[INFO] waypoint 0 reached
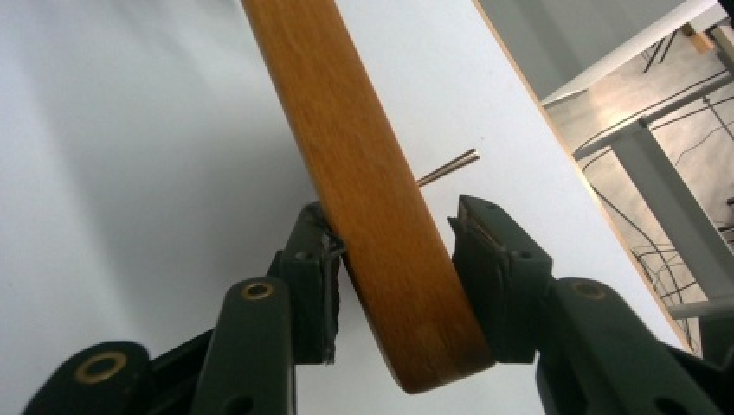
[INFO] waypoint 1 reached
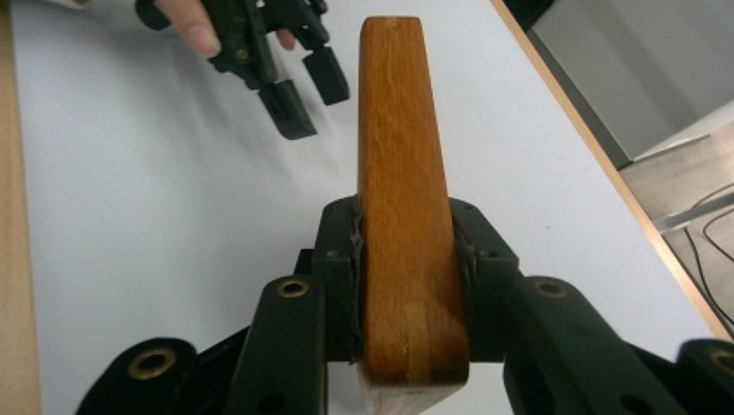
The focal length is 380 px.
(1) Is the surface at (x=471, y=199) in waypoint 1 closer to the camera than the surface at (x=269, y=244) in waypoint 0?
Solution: No
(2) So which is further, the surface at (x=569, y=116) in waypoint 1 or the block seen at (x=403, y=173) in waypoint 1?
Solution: The surface at (x=569, y=116) in waypoint 1
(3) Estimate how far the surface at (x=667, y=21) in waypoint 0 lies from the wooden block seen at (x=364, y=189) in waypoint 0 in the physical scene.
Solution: About 181.6 centimetres
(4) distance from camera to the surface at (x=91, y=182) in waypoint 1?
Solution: About 22.4 centimetres
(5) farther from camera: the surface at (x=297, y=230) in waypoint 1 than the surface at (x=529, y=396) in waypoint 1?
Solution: Yes
